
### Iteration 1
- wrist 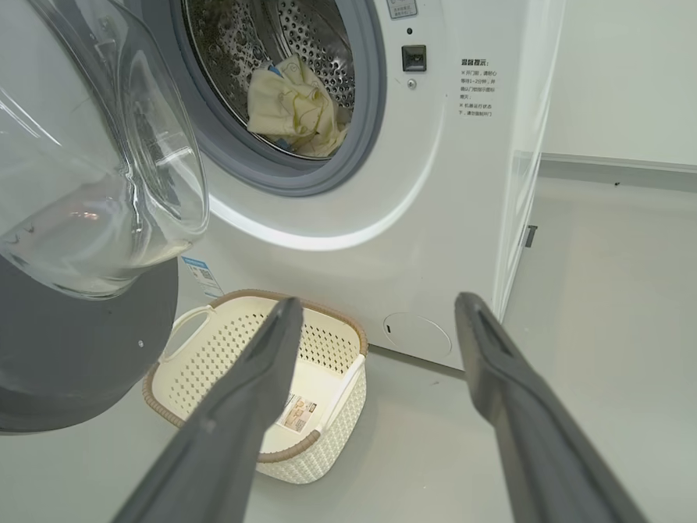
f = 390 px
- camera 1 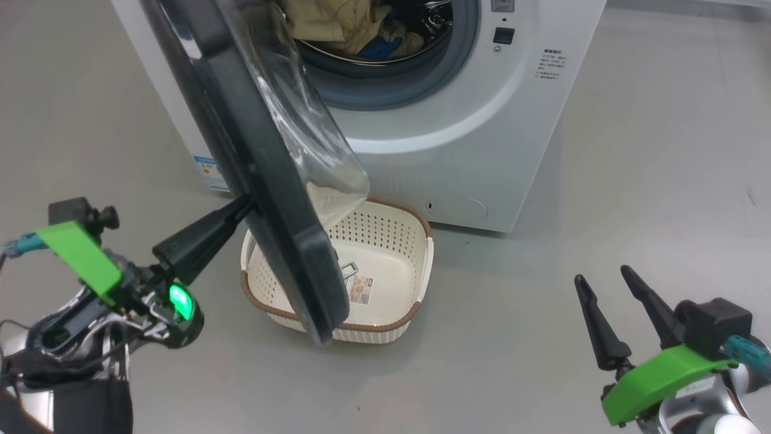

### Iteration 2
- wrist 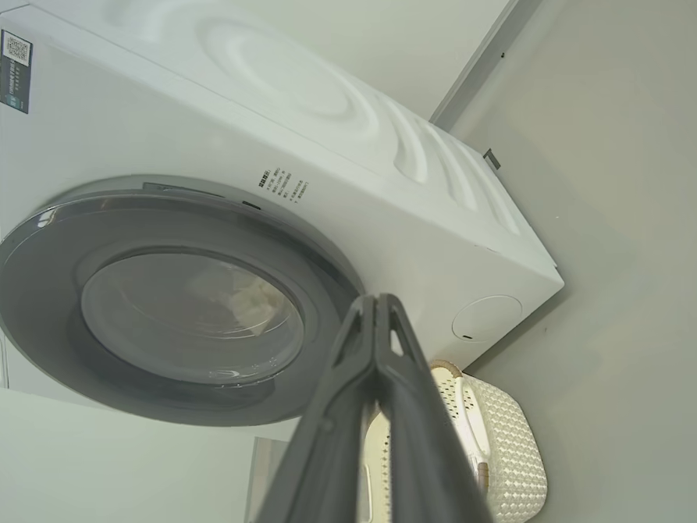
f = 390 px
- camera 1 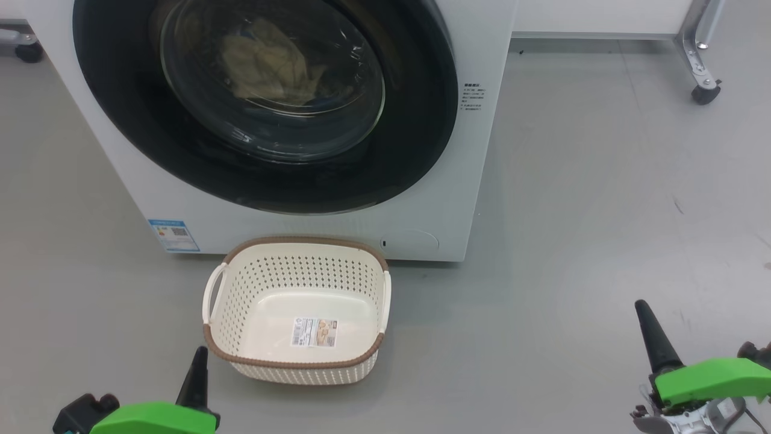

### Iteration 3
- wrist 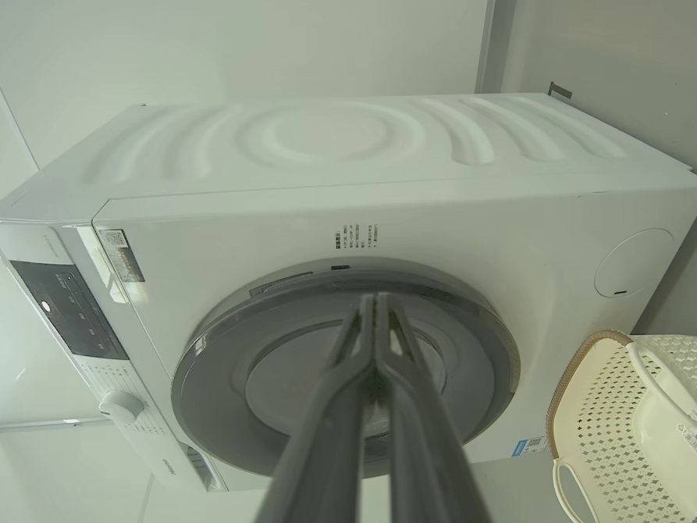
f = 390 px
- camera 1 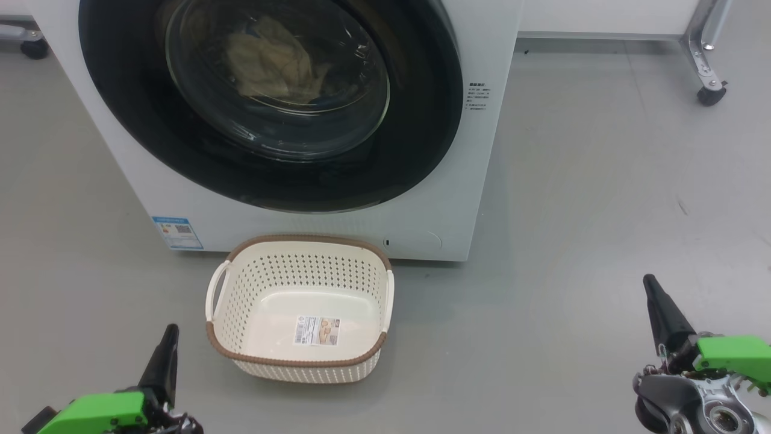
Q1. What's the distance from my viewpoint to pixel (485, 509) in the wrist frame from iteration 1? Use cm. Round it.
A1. 47 cm

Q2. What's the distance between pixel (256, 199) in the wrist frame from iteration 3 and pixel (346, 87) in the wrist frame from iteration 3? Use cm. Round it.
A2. 63 cm

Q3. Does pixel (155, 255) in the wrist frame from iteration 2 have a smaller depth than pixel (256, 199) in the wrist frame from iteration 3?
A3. no

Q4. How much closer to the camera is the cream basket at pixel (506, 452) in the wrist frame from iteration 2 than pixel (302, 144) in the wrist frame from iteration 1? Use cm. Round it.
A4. 13 cm

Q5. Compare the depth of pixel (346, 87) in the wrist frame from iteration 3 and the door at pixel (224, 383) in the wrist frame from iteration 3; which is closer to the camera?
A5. the door at pixel (224, 383) in the wrist frame from iteration 3

